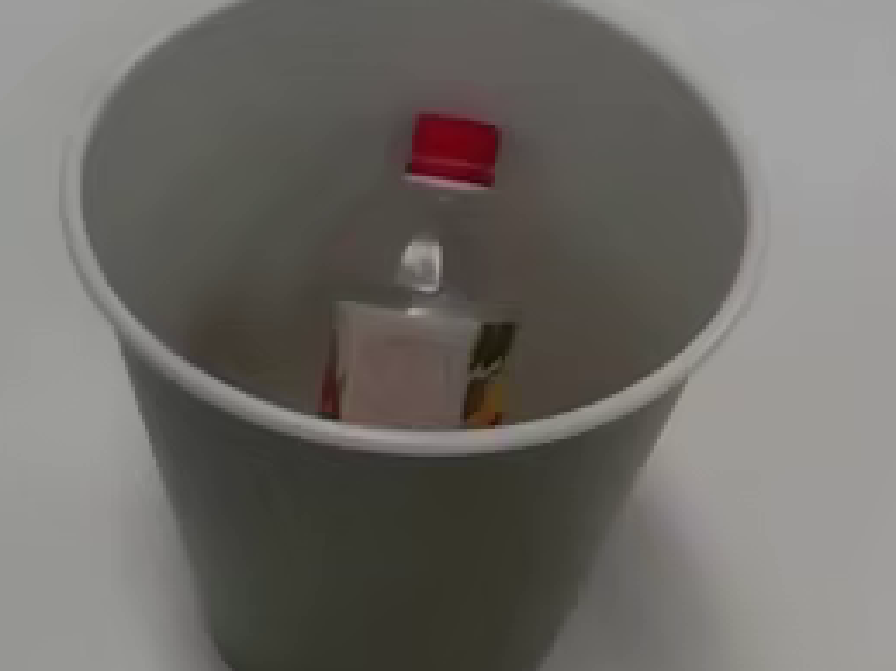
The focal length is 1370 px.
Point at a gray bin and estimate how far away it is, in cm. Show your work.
Pixel: (392, 575)
Edge pixels: (81, 169), (637, 471)
Size in the image = sqrt((637 - 81)^2 + (471 - 169)^2) = 633 px
Actual size ≈ 18.7 cm
Distance = focal length * actual size / size in the image = 1370 * 18.7 / 633 = 40.5 cm
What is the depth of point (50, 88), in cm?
76.5
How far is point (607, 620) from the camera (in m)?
0.575
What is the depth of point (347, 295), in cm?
56.5
